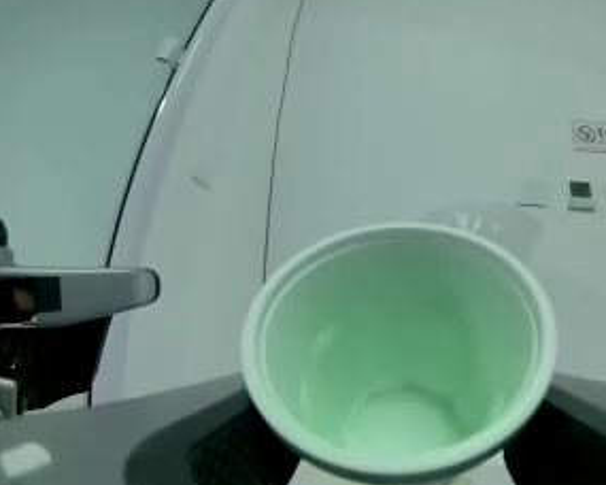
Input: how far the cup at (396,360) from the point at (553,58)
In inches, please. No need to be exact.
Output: 51 in.
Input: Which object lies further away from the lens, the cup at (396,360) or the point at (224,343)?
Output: The point at (224,343).
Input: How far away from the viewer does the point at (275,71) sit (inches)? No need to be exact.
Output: 45 in.
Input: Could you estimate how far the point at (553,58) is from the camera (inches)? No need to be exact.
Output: 31 in.
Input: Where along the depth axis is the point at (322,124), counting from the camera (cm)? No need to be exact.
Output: 103 cm.
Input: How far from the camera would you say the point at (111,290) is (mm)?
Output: 199 mm.
